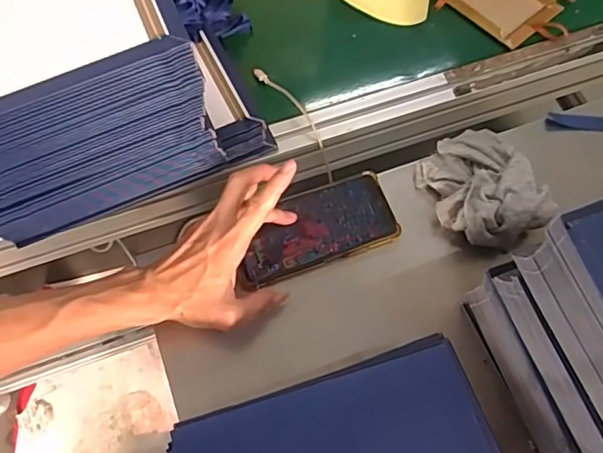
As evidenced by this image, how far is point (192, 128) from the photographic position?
0.479 meters

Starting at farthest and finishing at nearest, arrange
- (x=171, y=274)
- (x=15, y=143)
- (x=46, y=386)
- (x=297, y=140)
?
1. (x=46, y=386)
2. (x=297, y=140)
3. (x=171, y=274)
4. (x=15, y=143)

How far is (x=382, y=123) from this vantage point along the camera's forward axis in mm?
648

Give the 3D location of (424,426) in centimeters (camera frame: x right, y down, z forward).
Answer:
(9.5, 15.5, 42.4)

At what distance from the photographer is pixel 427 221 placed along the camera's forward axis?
575 mm

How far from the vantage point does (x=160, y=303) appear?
46.4 cm

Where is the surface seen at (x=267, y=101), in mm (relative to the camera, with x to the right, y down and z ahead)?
(-47, -170, 748)

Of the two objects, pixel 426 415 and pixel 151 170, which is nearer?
pixel 426 415

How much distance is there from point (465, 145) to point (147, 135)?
0.327m

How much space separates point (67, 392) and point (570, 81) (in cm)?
112.7

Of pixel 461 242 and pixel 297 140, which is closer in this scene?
pixel 461 242

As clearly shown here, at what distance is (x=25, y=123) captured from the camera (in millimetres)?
407

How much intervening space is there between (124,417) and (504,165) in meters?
0.983

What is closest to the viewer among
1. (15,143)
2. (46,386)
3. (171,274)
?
(15,143)

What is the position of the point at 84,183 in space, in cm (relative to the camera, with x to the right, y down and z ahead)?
(-18.8, -3.8, 47.6)

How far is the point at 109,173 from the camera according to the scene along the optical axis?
1.575 feet

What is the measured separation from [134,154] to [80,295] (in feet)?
0.416

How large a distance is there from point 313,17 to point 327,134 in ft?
0.646

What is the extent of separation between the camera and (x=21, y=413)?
116.8 cm

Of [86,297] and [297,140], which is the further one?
[297,140]

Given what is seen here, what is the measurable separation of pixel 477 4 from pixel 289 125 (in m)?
0.304

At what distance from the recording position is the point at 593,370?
385 millimetres

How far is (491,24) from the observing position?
0.697 meters
